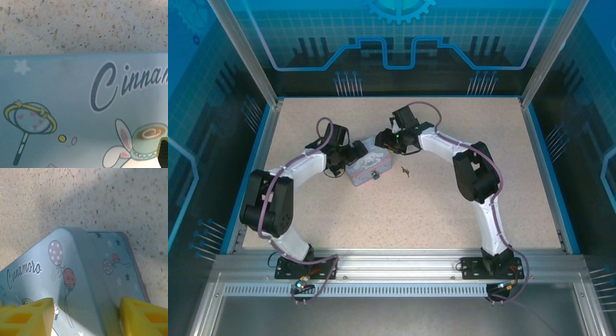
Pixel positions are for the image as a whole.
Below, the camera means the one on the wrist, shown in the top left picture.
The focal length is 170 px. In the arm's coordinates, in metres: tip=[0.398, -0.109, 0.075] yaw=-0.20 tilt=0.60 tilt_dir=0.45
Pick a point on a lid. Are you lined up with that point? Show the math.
Lid: at (61, 96)
Going straight down, the gripper lands at: (71, 145)
Gap right in the image ~ -0.012 m
Gap up in the image ~ 0.031 m
Image right, in the arm's axes = (cos(yaw), sin(yaw)) = (cos(-0.20), sin(-0.20)) = (0.980, -0.199)
Image up, in the arm's axes = (-sin(yaw), cos(yaw)) = (0.199, 0.980)
Move = gap right * image right + gap up * image up = -0.012 * (0.980, -0.199) + 0.031 * (0.199, 0.980) = (-0.006, 0.033) m
New position = tip + move = (0.398, -0.109) + (-0.006, 0.033) = (0.392, -0.076) m
Distance to move = sqrt((-0.006)**2 + 0.033**2) = 0.034 m
Lined up (within 0.02 m)? 0.034 >= 0.02, so no
